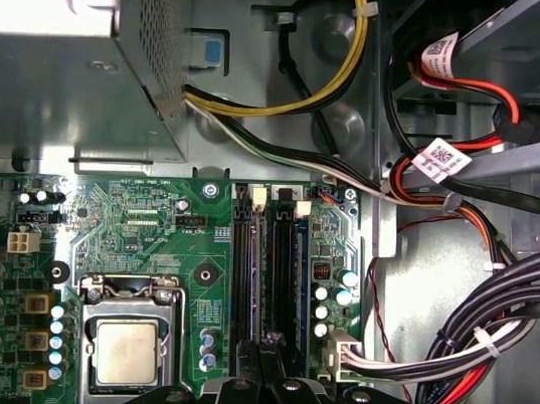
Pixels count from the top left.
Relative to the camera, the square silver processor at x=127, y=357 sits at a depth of 19 cm.
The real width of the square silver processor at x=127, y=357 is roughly 3 cm.
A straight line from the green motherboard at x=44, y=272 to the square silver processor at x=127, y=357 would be 6 cm long.
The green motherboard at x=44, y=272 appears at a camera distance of 20 cm.
